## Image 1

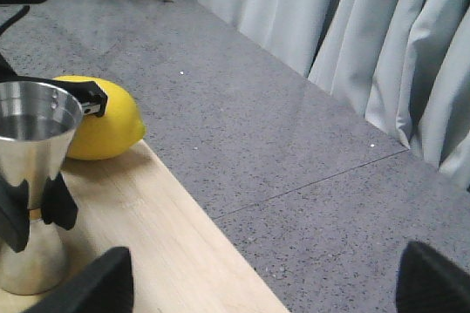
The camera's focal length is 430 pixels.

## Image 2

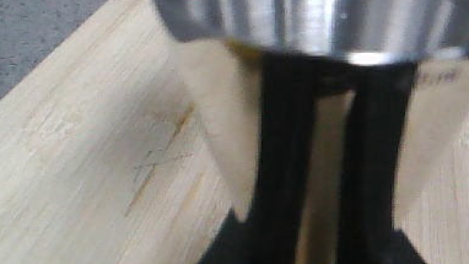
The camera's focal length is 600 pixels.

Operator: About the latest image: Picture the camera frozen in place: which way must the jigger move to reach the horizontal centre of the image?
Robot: left
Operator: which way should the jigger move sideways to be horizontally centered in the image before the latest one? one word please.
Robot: right
